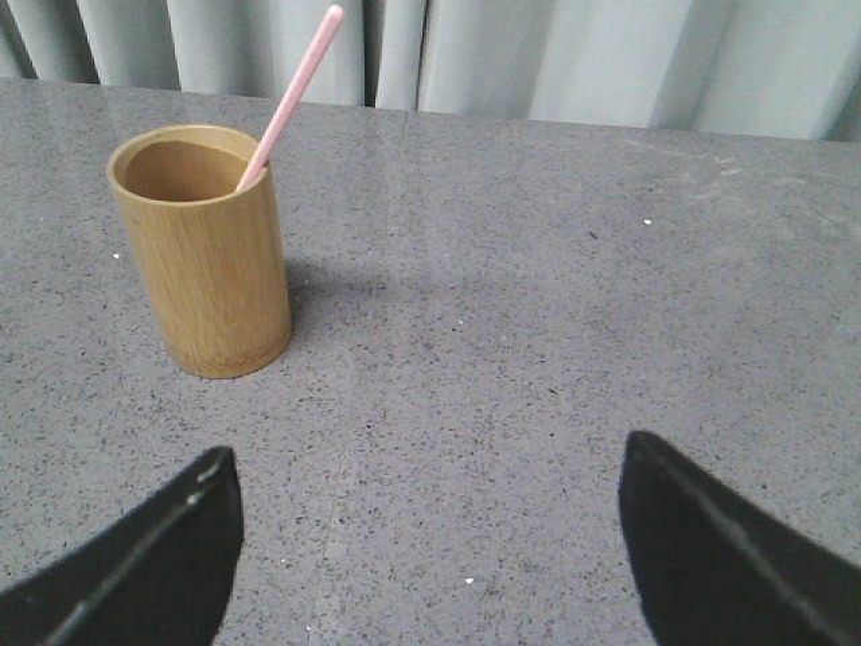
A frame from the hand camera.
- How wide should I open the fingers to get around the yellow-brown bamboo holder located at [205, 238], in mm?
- 76 millimetres
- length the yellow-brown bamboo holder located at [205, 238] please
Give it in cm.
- 14.7 centimetres
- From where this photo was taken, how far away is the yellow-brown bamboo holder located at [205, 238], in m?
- 0.330 metres
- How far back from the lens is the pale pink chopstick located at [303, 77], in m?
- 0.311 metres
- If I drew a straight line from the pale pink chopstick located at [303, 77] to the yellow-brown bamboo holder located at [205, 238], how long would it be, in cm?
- 9.2 centimetres
